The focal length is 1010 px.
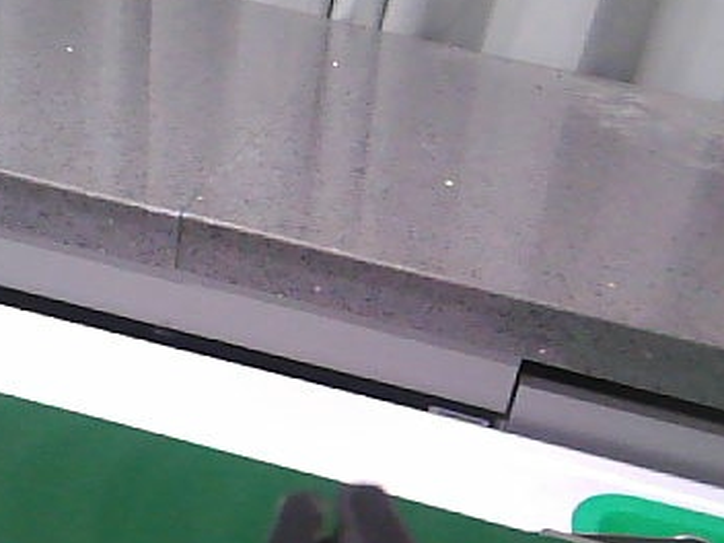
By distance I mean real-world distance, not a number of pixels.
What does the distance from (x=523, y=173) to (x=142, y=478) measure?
45.6cm

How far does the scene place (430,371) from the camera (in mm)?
631

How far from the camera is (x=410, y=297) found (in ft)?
1.965

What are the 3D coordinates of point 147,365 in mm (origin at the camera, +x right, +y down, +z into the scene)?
(-132, 57, 616)

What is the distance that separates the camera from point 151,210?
0.603 m

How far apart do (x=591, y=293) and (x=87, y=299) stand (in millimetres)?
315

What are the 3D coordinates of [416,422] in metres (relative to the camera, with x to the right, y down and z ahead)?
(0.033, 0.092, 0.616)

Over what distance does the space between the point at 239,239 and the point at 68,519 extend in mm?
244

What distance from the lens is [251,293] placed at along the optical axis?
2.044 feet

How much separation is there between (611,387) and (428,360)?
11.2 cm

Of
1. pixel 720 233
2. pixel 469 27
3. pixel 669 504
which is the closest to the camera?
pixel 669 504

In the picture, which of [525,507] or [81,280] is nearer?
[525,507]

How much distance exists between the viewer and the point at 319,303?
61.1cm

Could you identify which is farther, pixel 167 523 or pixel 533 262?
pixel 533 262

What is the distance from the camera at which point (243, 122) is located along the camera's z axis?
0.772 metres

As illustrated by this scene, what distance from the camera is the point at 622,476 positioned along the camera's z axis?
60.9cm

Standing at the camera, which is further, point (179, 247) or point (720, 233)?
point (720, 233)

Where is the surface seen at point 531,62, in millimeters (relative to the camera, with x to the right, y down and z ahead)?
(185, -228, 1123)

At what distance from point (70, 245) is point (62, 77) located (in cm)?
21.7

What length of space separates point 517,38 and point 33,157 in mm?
654

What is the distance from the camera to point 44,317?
0.644 m

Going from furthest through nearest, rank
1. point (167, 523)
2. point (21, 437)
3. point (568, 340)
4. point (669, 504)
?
1. point (568, 340)
2. point (669, 504)
3. point (21, 437)
4. point (167, 523)

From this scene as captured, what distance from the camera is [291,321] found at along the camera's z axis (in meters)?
0.631
